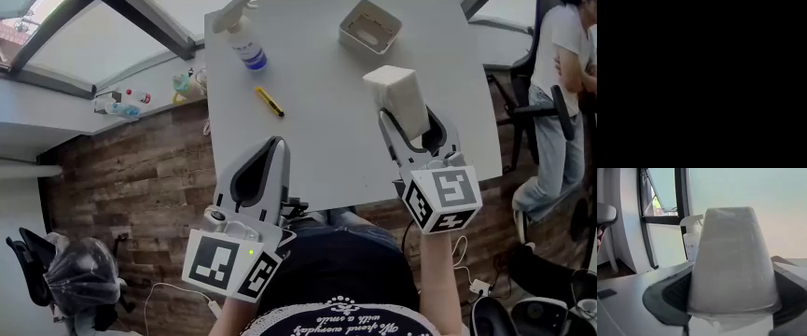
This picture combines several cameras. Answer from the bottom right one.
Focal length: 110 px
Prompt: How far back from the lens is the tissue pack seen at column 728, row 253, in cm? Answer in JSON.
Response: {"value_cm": 10.1}

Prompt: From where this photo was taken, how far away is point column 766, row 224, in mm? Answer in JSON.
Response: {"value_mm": 710}

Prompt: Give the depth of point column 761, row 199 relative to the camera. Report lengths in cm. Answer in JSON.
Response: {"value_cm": 64.3}

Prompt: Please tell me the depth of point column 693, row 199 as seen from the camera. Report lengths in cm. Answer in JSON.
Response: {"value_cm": 100.3}

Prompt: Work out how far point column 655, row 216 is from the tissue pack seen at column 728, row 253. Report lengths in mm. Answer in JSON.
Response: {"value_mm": 1483}

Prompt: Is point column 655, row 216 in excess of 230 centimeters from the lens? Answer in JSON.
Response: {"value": false}

